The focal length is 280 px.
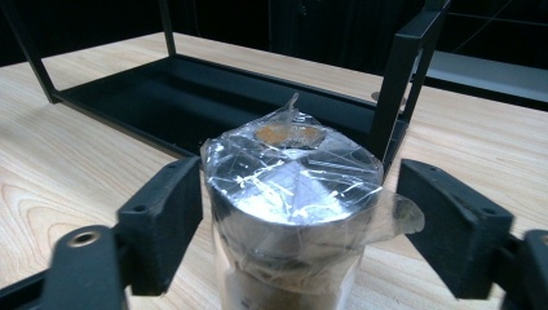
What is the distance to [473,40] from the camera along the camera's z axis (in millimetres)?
1043

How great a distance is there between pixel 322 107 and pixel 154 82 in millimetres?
176

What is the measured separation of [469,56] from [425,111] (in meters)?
1.08

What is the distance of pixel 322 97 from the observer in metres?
0.28

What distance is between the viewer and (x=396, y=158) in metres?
0.21

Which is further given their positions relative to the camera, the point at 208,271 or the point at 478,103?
the point at 478,103

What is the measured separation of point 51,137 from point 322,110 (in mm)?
227

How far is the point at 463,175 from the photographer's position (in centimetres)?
20.1

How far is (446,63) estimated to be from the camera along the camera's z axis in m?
1.11

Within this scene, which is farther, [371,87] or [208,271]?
[371,87]

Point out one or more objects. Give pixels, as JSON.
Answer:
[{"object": "jar", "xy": [294, 194]}]

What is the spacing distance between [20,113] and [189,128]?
0.17 m

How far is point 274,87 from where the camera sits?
292mm

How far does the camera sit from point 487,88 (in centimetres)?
103.0

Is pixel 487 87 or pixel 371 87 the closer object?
pixel 371 87

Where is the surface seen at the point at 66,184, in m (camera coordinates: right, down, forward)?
(-0.134, 0.019, 0.181)

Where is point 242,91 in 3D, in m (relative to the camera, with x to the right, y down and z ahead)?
(-0.031, -0.063, 0.279)

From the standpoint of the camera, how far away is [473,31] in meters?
1.03
